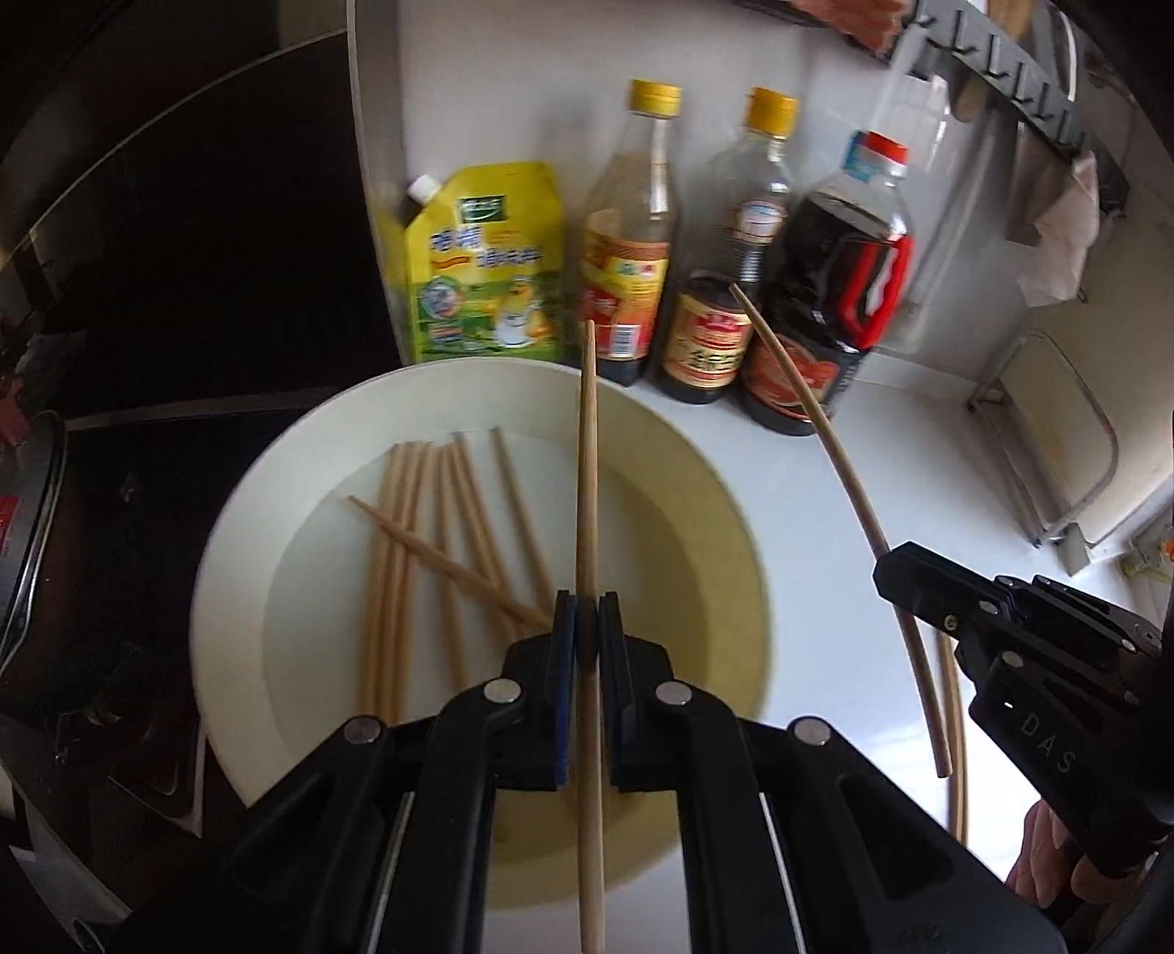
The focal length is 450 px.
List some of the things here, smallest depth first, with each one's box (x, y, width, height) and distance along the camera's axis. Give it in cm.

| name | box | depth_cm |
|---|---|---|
| white bowl | [192, 358, 578, 548] | 21.5 |
| yellow pouch | [406, 161, 158, 201] | 31.2 |

